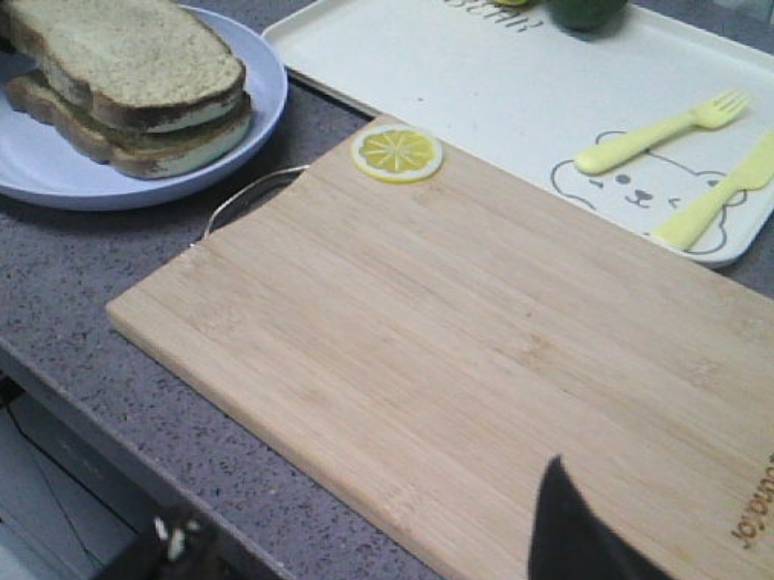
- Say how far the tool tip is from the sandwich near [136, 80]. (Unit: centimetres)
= 40.5
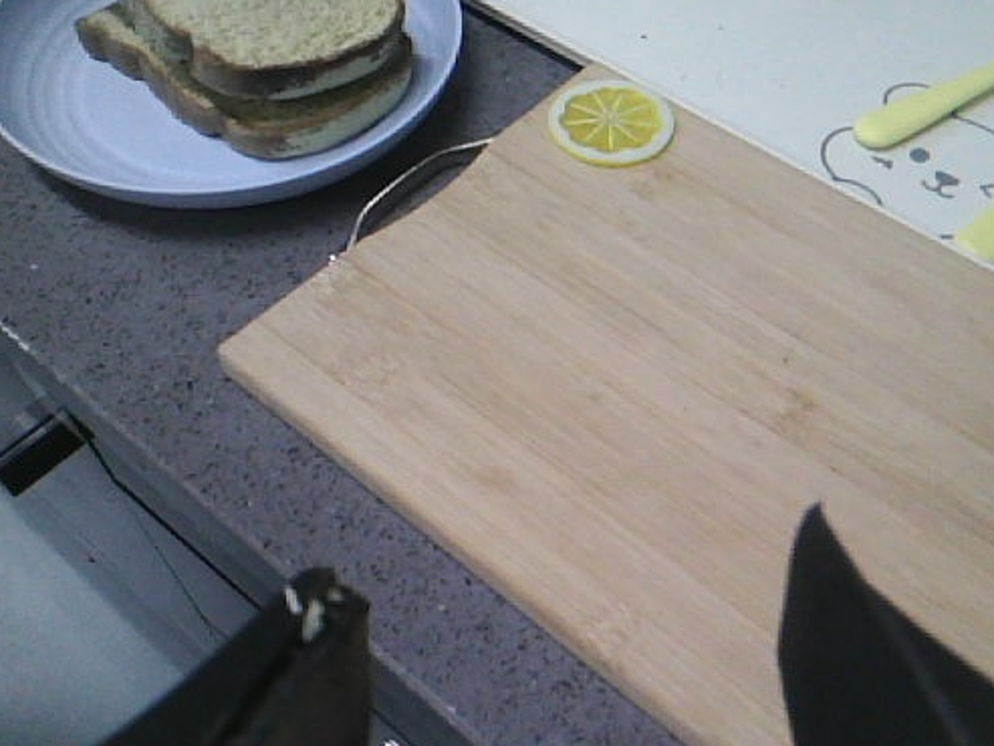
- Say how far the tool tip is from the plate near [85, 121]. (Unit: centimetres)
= 44.4
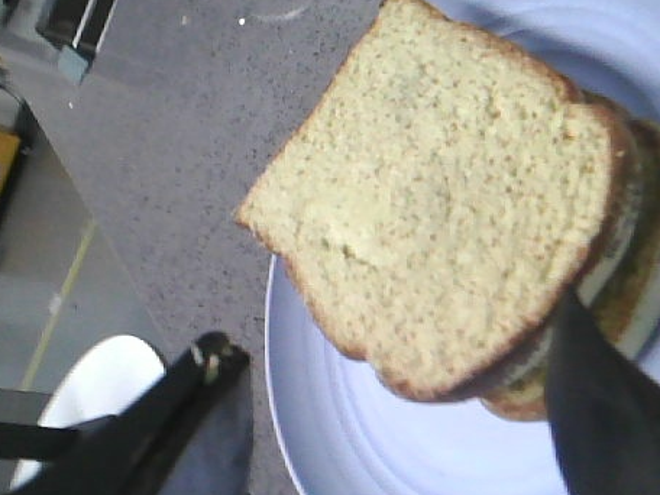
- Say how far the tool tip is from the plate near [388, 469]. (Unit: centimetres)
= 17.5
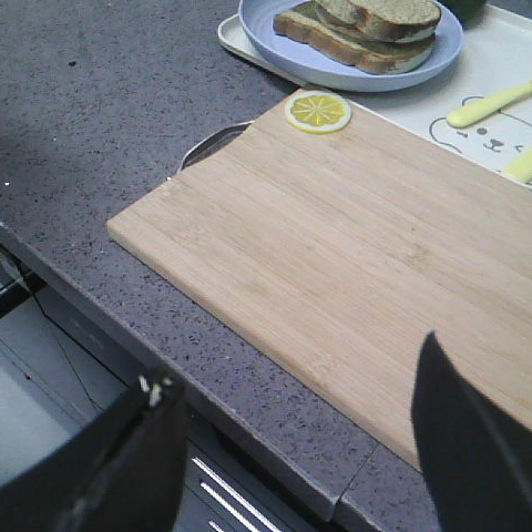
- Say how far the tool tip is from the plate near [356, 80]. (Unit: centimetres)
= 41.2
